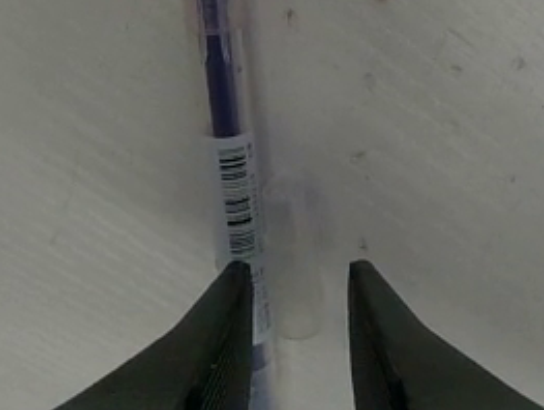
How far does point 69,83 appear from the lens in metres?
0.15

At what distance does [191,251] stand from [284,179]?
26mm

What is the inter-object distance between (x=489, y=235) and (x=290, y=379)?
5.7 cm

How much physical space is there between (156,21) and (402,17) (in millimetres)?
43

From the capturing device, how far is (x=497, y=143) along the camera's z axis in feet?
0.49

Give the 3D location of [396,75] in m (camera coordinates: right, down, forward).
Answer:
(0.022, -0.023, 0.145)

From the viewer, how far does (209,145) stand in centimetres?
15.5

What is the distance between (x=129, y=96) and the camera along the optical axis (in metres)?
0.15

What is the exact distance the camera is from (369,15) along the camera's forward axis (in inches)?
5.48

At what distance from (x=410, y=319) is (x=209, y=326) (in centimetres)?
2.7

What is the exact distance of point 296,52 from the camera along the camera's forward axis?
14.4cm

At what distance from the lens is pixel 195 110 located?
5.98 inches

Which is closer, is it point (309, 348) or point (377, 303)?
point (377, 303)

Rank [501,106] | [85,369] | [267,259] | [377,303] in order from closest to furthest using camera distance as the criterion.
[377,303], [501,106], [267,259], [85,369]

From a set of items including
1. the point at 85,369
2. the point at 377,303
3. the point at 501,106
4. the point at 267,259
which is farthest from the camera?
the point at 85,369

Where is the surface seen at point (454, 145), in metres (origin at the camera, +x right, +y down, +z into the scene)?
(0.034, -0.011, 0.151)

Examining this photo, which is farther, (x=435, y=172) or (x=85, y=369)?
(x=85, y=369)

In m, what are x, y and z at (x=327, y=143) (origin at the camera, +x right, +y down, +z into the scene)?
(0.011, -0.012, 0.153)

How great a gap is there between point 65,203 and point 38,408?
0.06m

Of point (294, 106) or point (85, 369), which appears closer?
point (294, 106)

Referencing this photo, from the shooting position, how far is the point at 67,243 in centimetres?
17.1

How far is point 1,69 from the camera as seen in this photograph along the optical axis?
0.494 ft

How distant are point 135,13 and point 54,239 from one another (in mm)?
53
